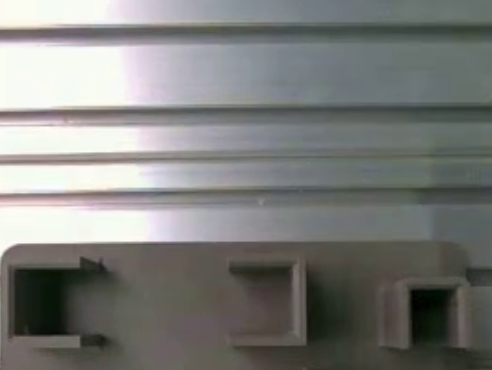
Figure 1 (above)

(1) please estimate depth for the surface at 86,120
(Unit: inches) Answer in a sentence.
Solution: I'd say 14.4 inches.
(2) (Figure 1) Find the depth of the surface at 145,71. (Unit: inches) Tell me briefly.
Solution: Maybe 14.5 inches.
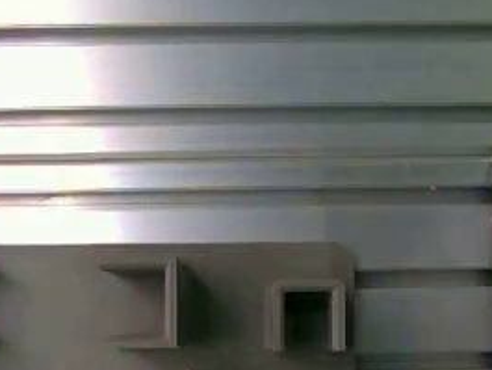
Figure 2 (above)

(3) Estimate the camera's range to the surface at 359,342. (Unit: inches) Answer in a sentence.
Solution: The depth is 13.4 inches.
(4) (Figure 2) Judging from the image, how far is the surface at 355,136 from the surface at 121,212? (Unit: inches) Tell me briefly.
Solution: Best guess: 4.6 inches.
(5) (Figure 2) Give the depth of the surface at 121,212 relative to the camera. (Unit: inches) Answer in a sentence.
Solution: I'd say 13.9 inches.
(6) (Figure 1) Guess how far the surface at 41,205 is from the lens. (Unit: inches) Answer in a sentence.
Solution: The depth is 14.1 inches.
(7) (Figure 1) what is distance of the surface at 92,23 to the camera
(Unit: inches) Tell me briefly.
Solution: Looks like 14.6 inches.
